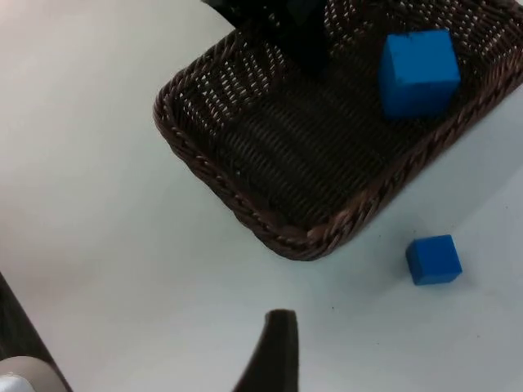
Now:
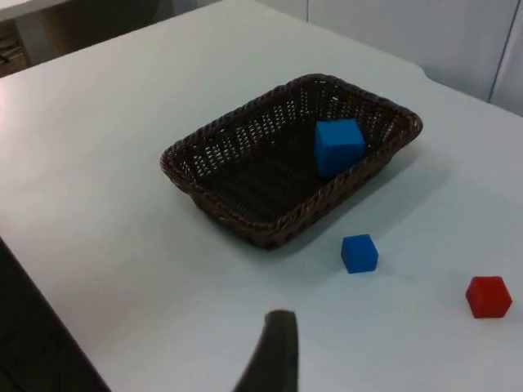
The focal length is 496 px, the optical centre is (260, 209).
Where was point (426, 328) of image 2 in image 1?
[516, 379]
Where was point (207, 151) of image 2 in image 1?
[223, 81]
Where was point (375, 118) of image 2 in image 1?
[475, 19]
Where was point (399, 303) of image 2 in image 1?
[482, 336]
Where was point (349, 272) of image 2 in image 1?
[416, 284]
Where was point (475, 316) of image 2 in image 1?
out of view
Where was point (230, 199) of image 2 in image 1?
[255, 155]
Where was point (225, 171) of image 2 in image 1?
[249, 103]
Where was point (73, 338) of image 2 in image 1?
[60, 365]
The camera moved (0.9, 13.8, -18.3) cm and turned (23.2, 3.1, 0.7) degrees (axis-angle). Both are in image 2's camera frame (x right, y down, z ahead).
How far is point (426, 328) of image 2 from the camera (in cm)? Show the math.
In image 1: (516, 379)
Lens distortion: small
With the camera's turn undone = (516, 379) rotated by (-23.2, -3.1, -0.7) degrees = (549, 642)
Shift in y = 642 - 328 = 314 px
Pixels from centre = 642 - 209 = 433 px
Depth = (focal length · move down - pixels from centre · move ahead) / shift = (496 · 13.8 - 433 · (-18.3)) / 314 = (6844.8 - (-7923.9)) / 314 = 14768.7 / 314 = 47.0 cm
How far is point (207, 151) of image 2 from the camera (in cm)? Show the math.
In image 1: (223, 81)
Lens distortion: small
With the camera's turn undone = (223, 81) rotated by (-23.2, -3.1, -0.7) degrees = (196, 286)
Shift in y = 286 - 151 = 135 px
Pixels from centre = 286 - 209 = 77 px
Depth = (focal length · move down - pixels from centre · move ahead) / shift = (496 · 13.8 - 77 · (-18.3)) / 135 = (6844.8 - (-1409.1)) / 135 = 8253.9 / 135 = 61.1 cm
